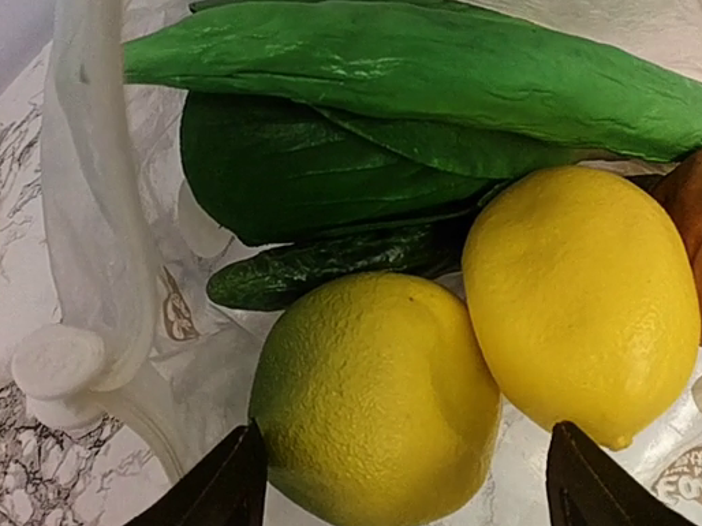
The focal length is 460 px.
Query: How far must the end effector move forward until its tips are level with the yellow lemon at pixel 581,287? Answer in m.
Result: 0.022 metres
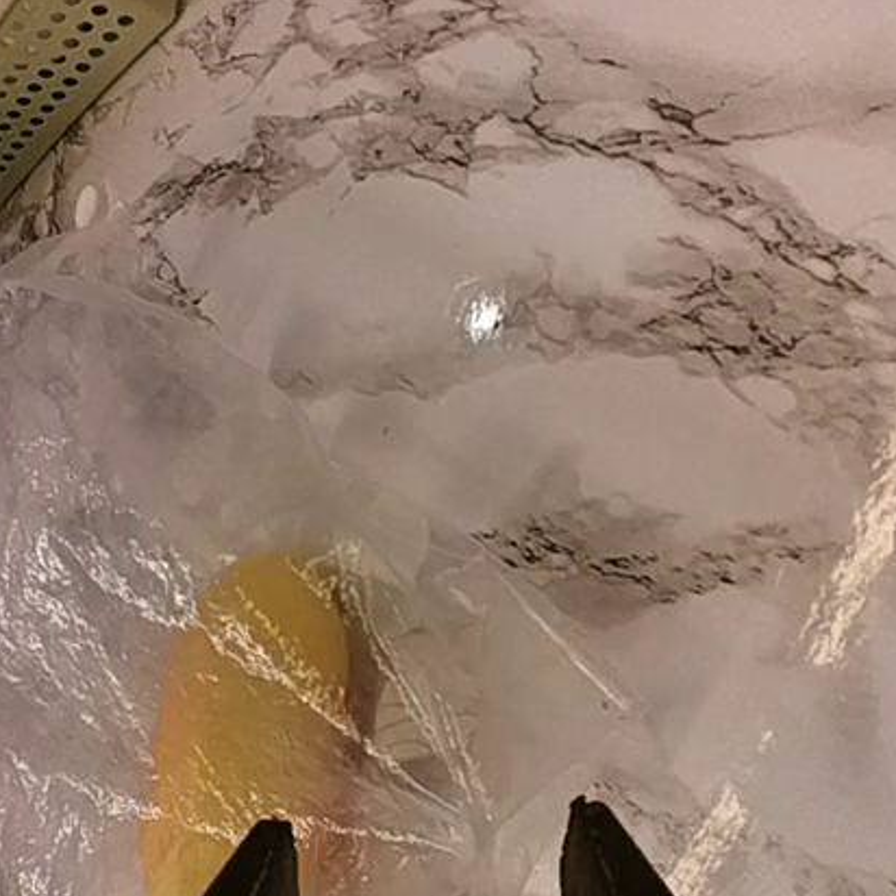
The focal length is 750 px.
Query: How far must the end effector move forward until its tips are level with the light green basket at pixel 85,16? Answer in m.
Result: 0.307 metres
